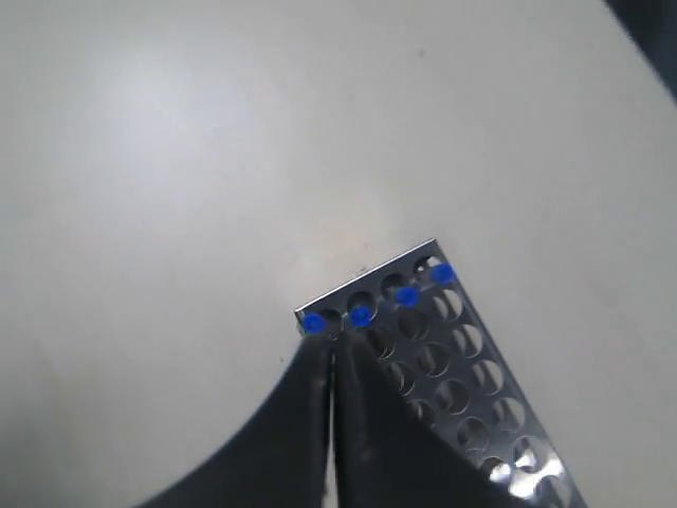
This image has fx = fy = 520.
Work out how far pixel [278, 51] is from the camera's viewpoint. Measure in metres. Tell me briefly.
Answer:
Roughly 0.500 m.
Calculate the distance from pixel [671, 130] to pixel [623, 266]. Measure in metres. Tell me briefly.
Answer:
0.147 m or so.
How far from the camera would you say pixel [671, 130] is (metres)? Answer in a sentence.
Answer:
Its depth is about 0.500 m.
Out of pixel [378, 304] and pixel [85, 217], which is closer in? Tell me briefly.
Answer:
pixel [378, 304]
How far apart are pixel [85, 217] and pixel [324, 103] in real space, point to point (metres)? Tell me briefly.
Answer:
Approximately 0.233 m.
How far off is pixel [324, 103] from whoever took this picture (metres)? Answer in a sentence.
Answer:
It's about 0.487 m away.
